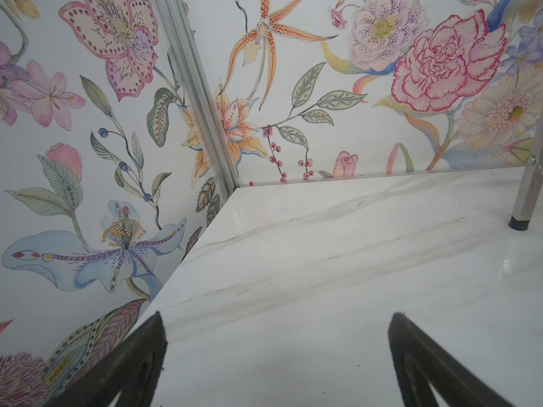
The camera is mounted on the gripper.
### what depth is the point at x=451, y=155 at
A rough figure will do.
423 mm

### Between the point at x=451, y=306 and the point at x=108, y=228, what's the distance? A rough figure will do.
412 mm

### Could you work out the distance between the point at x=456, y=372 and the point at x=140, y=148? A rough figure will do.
417 mm

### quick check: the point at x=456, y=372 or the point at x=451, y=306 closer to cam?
The point at x=456, y=372

